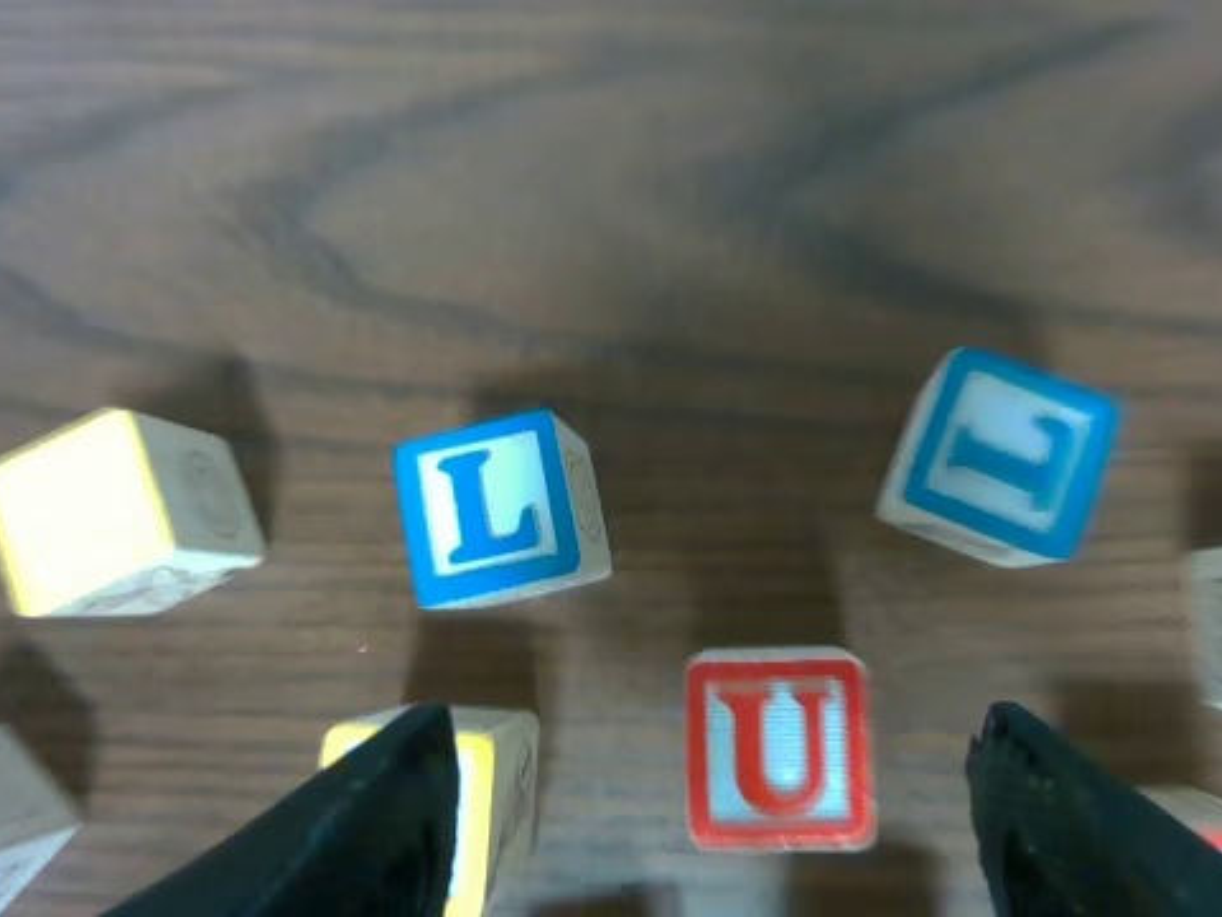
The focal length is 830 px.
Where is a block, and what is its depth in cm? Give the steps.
Pixel: (994, 475)
Edges: (907, 427), (1095, 497)
Size in pixels = sqrt((1095 - 907)**2 + (497 - 427)**2) = 201 px
Actual size ~ 3.3 cm
Distance = focal length * actual size / size in pixels = 830 * 3.3 / 201 = 13.6 cm
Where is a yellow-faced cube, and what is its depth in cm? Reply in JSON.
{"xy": [495, 734], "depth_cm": 14.2}
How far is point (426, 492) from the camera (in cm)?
14.6
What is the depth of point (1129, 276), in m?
0.176
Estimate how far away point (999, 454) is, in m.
0.141
